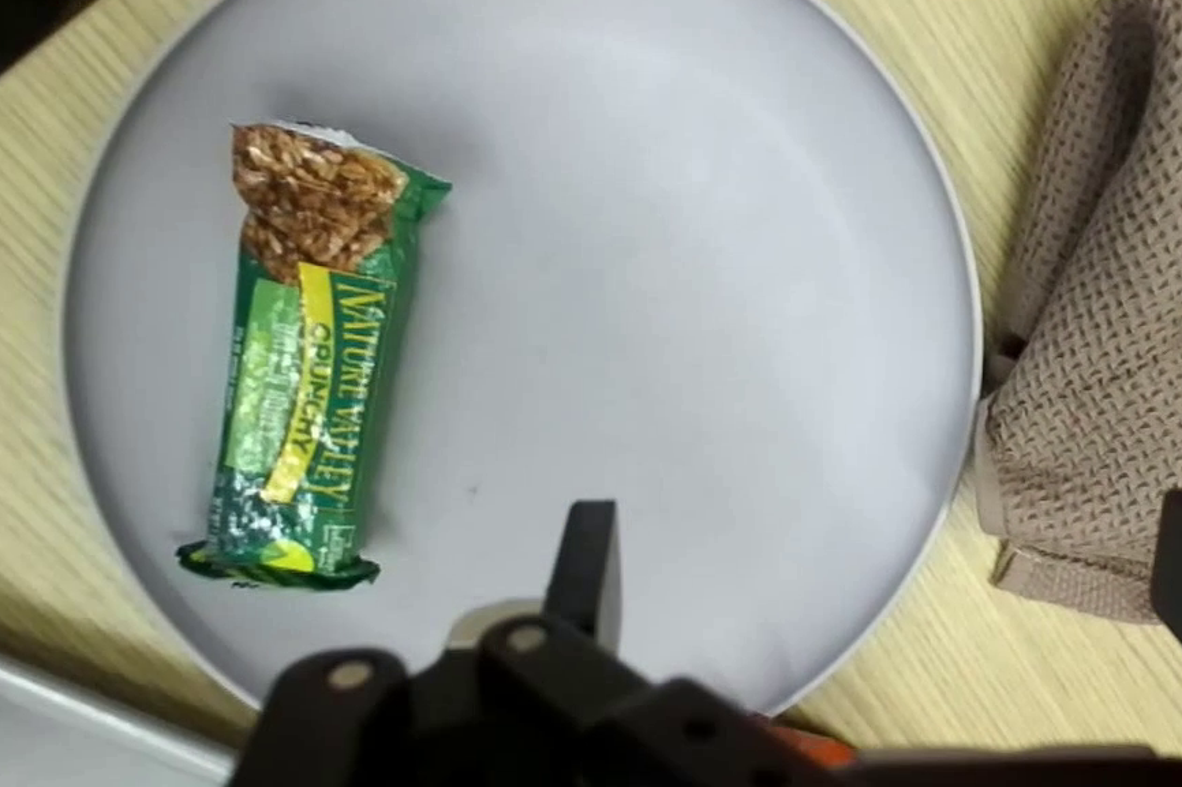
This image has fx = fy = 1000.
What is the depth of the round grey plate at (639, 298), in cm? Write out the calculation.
True size ≈ 26.2 cm
Edges: (61, 316), (977, 330)
Apparent size = sqrt((977 - 61)^2 + (330 - 316)^2) = 916 px
Distance from the camera = focal length * true size / apparent size = 1000 * 26.2 / 916 = 28.6 cm
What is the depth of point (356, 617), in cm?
31.1
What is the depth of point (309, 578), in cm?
28.5
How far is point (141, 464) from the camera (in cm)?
28.5
